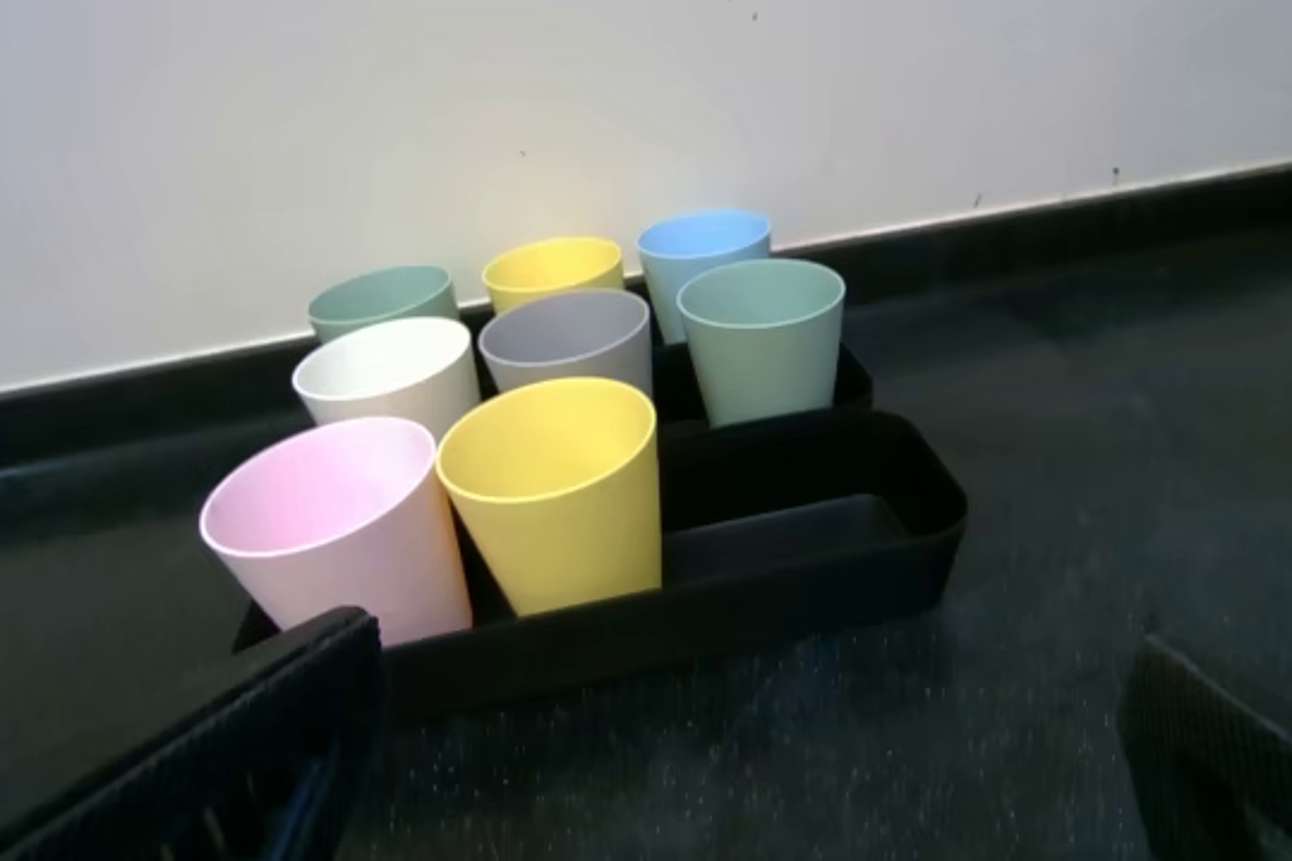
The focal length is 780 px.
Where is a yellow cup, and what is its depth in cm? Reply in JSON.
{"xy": [545, 461], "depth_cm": 32.2}
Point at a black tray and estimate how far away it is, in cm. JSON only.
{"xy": [811, 500], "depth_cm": 36.5}
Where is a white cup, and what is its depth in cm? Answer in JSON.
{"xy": [353, 368], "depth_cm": 38.0}
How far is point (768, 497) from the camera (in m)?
0.361
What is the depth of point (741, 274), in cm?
40.6
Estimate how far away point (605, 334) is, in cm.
40.0
